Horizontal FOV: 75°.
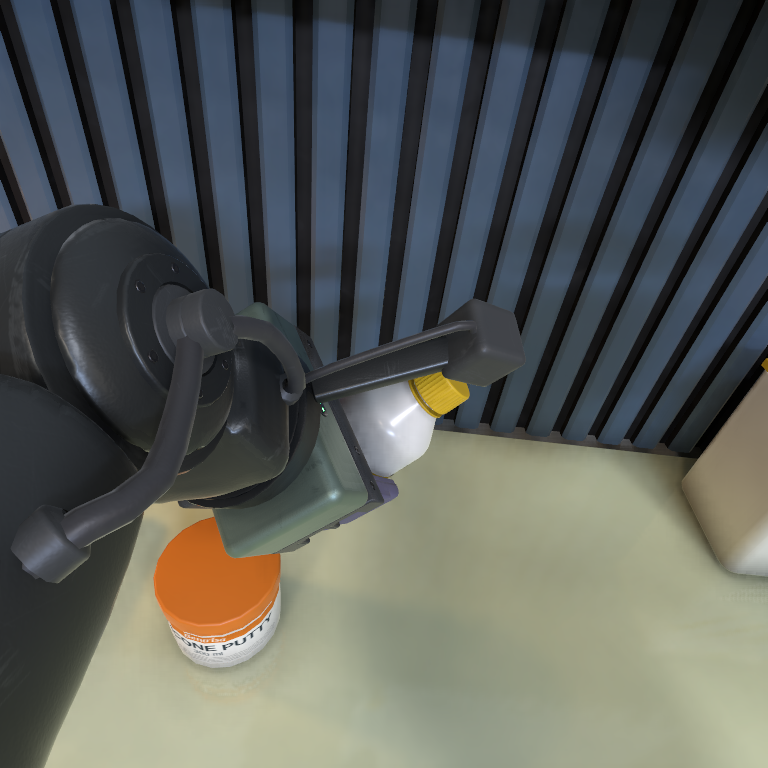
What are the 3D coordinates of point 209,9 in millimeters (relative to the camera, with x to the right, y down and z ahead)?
(-117, -252, 338)

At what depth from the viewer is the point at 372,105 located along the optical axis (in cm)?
37.0

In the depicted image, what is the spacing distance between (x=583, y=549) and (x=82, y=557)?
47.3cm

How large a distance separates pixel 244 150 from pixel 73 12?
135mm

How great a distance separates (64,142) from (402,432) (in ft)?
1.20

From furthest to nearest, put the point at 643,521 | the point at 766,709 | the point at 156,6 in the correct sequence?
the point at 643,521 > the point at 766,709 > the point at 156,6

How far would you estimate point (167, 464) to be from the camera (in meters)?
0.09

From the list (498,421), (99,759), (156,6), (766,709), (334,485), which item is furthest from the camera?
(498,421)

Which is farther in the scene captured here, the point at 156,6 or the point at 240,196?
the point at 240,196

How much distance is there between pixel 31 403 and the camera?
3.25 inches

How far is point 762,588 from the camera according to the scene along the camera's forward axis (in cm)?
45.5

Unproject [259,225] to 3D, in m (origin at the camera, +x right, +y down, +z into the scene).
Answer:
(-0.110, -0.140, 0.445)

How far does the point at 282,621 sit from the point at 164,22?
1.444ft

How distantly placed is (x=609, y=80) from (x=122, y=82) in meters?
0.35

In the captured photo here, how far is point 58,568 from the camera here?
0.07 meters

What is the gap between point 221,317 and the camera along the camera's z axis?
119mm

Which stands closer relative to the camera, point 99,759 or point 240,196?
point 99,759

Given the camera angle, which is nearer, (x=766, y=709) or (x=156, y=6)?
(x=156, y=6)

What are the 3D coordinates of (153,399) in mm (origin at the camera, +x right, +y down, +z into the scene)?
(-50, 3, 109)

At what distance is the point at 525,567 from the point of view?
44.8cm

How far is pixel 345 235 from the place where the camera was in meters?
0.45

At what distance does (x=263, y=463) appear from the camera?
0.521ft

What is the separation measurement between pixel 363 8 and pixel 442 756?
1.660ft
